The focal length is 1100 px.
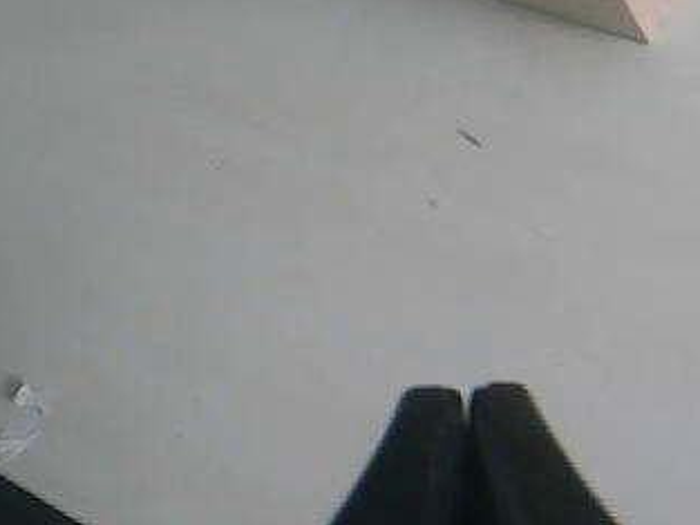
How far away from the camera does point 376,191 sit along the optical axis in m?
0.482

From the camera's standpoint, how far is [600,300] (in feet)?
1.376

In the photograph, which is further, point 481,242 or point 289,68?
point 289,68

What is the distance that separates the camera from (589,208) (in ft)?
1.414

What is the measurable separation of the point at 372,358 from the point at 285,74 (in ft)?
0.489

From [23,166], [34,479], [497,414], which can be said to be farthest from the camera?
[23,166]

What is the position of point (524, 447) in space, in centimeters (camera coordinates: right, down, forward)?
(1.6, 1.7, 10.1)

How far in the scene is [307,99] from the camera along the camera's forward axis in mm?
514

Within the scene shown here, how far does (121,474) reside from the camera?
50.8 centimetres

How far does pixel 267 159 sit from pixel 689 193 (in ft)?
0.653

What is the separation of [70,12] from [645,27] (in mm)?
327

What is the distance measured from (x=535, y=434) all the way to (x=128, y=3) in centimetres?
52.6

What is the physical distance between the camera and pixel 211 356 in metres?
0.502

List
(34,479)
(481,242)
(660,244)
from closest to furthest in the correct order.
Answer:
1. (660,244)
2. (481,242)
3. (34,479)

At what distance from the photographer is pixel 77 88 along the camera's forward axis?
58.9 cm

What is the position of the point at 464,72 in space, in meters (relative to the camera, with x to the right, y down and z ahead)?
(0.050, -0.083, 0.477)

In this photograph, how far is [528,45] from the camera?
0.464 m

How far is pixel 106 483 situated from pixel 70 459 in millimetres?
25

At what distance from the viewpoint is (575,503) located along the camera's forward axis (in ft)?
0.300

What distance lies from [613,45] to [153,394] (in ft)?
0.836

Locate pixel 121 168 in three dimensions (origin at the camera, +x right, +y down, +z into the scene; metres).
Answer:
(-0.112, -0.047, 0.558)

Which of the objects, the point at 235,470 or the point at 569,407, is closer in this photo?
the point at 569,407

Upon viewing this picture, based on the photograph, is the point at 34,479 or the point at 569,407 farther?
the point at 34,479
